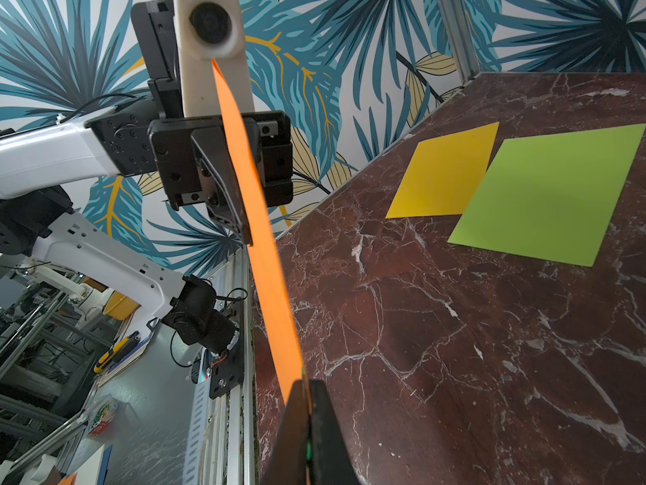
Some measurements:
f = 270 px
Question: Range to the lime green document?
Answer: 34 cm

Question: If you want to line up with the lime green document, is it a left or a right move?
Answer: Right

